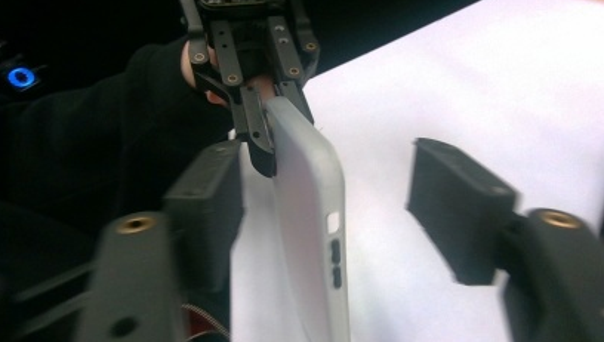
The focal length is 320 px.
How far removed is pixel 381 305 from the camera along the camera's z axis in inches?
9.03

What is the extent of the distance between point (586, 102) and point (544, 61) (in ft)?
0.285

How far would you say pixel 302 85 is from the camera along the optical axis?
6.83 inches

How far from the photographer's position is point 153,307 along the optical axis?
53mm

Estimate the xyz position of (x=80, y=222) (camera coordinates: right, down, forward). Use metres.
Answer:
(-0.240, 0.056, 0.347)

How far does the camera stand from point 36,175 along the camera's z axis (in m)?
0.326

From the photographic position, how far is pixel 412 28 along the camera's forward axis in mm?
577

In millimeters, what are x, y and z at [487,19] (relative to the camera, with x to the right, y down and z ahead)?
(270, -219, 462)

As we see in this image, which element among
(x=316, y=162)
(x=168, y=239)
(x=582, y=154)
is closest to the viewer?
(x=168, y=239)

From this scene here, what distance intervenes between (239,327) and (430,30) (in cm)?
50.2

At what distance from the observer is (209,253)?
77mm

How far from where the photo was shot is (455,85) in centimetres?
38.1

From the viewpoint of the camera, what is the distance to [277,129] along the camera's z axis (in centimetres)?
12.9

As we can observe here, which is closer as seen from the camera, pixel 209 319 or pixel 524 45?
pixel 209 319

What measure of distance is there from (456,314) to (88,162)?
359 millimetres

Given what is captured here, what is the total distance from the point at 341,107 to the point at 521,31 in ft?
0.810

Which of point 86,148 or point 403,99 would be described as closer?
point 86,148
